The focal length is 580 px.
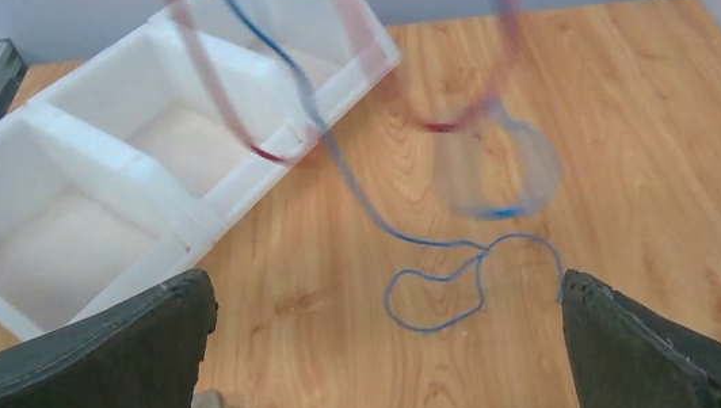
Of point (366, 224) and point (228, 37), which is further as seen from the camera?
point (228, 37)

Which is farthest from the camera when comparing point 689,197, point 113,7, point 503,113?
point 113,7

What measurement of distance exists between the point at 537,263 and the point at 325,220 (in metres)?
0.162

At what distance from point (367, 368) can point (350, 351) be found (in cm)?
1.6

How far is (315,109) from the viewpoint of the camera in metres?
0.471

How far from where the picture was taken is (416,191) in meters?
0.462

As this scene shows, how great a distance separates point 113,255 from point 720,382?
0.445 meters

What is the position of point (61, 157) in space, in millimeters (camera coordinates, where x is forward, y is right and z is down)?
(460, -226, -35)

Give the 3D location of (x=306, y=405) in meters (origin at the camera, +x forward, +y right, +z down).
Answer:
(0.360, -0.032, 0.125)

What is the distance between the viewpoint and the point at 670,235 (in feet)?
1.332

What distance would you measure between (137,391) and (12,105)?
0.582 meters

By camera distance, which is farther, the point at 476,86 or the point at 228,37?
the point at 228,37

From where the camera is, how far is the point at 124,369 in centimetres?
10.4

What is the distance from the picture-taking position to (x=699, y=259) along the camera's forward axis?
0.390 meters

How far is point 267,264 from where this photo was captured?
43.3cm

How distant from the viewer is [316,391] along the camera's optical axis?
0.365 meters

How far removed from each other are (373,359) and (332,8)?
0.317 m

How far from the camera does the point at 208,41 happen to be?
484mm

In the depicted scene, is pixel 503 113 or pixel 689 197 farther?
pixel 503 113

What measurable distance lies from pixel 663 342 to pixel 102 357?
0.091 meters

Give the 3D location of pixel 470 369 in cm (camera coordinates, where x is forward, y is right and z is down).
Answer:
(36.1, 7.0, 10.5)

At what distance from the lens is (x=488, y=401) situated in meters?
0.346

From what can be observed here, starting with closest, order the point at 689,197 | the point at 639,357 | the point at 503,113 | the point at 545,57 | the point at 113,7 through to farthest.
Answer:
the point at 639,357
the point at 689,197
the point at 503,113
the point at 545,57
the point at 113,7
